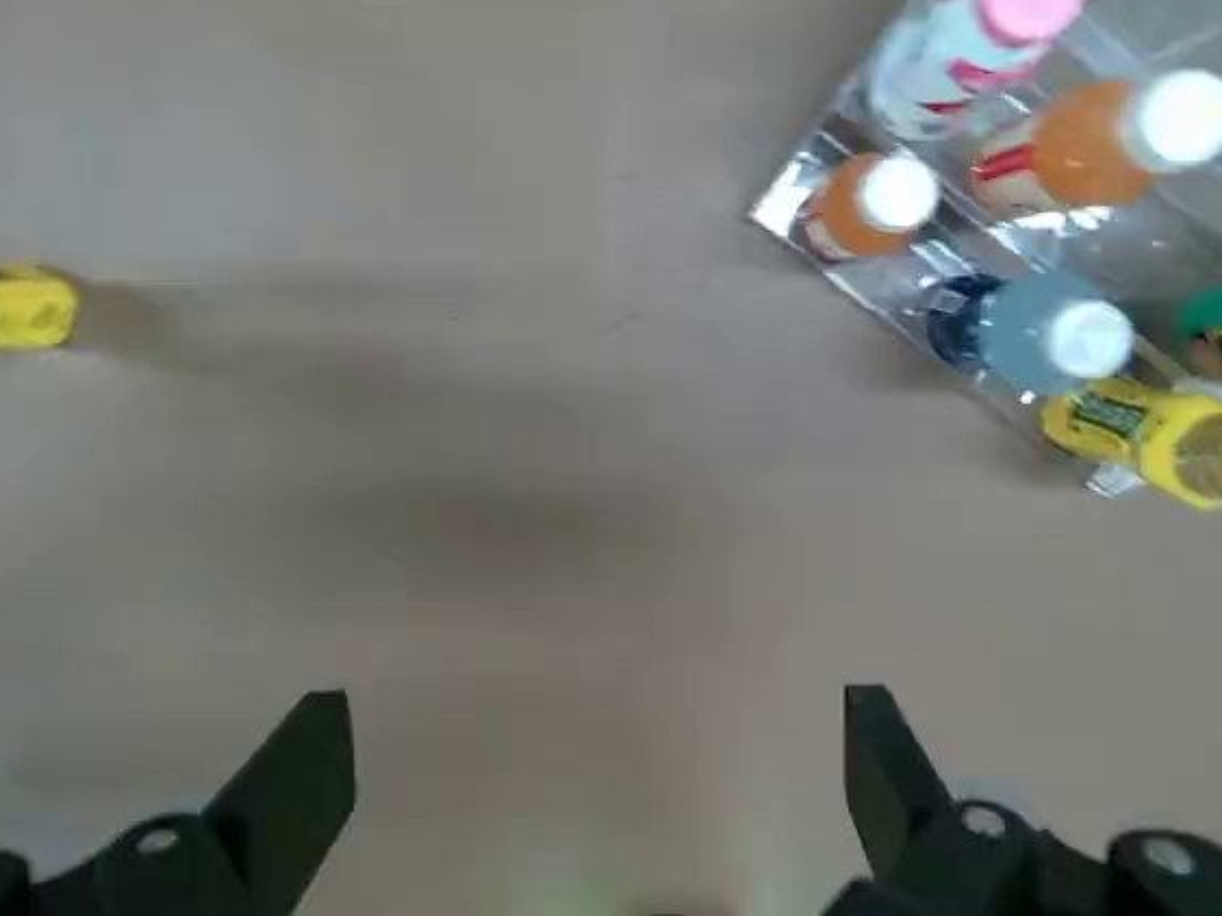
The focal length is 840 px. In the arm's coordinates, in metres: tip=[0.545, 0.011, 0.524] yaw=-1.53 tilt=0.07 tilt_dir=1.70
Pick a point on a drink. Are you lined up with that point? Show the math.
Drink: pixel (1099, 146)
Spot straight below the gripper: (691, 387)
Offset right in the picture ~ 0.194 m
Offset up in the picture ~ 0.139 m
Picture right, in the arm's axes = (cos(yaw), sin(yaw)) = (cos(-1.53), sin(-1.53)) = (0.041, -0.999)
Picture up, in the arm's axes = (-sin(yaw), cos(yaw)) = (0.999, 0.041)
Move = offset right * picture right + offset up * picture up = 0.194 * (0.041, -0.999) + 0.139 * (0.999, 0.041) = (0.147, -0.188) m
Goal = tip + move = (0.545, 0.011) + (0.147, -0.188) = (0.692, -0.177) m
Length of the move = sqrt(0.147**2 + (-0.188)**2) = 0.239 m
Lined up (within 0.02 m)? 0.239 >= 0.02, so no
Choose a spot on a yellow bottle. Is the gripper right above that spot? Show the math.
Yellow bottle: pixel (1201, 450)
Spot straight below the gripper: (691, 387)
Offset right in the picture ~ 0.293 m
Offset up in the picture ~ -0.015 m
Picture right, in the arm's axes = (cos(yaw), sin(yaw)) = (cos(-1.53), sin(-1.53)) = (0.041, -0.999)
Picture up, in the arm's axes = (-sin(yaw), cos(yaw)) = (0.999, 0.041)
Move = offset right * picture right + offset up * picture up = 0.293 * (0.041, -0.999) + (-0.015) * (0.999, 0.041) = (-0.003, -0.293) m
Goal = tip + move = (0.545, 0.011) + (-0.003, -0.293) = (0.542, -0.282) m
Length of the move = sqrt((-0.003)**2 + (-0.293)**2) = 0.293 m
Lined up (within 0.02 m)? 0.293 >= 0.02, so no
